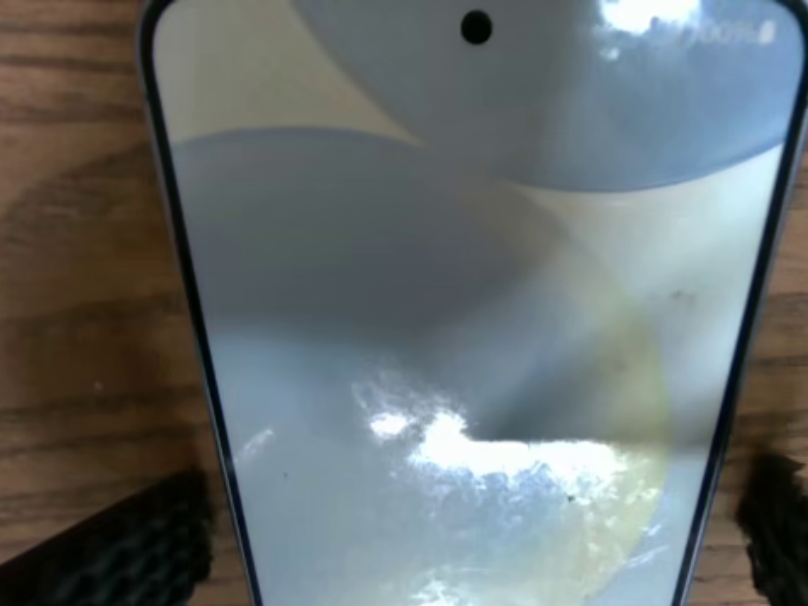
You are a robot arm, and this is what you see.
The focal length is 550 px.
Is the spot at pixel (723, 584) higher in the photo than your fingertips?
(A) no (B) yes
A

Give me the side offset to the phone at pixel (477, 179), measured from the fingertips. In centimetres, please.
0.3 cm to the right

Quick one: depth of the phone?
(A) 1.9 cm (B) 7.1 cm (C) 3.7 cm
B

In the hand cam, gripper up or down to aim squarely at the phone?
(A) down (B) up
B

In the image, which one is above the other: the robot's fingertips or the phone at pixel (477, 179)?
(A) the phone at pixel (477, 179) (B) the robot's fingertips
A

